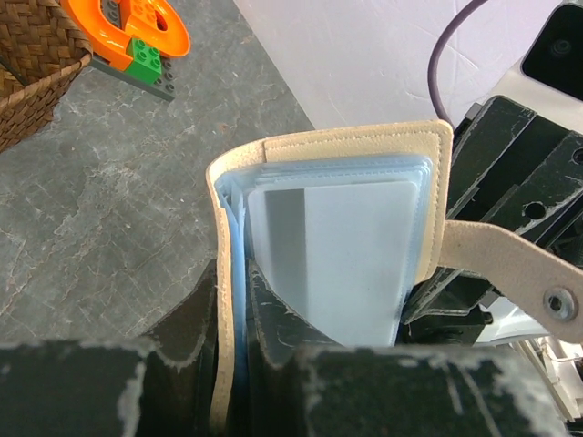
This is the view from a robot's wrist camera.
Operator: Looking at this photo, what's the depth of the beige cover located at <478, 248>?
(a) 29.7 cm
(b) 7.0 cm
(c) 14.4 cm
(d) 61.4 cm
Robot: c
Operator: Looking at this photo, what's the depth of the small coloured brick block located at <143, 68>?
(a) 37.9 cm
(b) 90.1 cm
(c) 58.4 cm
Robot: a
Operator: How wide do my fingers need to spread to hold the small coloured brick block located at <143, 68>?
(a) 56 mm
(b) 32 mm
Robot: b
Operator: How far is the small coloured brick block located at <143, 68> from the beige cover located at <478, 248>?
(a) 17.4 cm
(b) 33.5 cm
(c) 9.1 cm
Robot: b
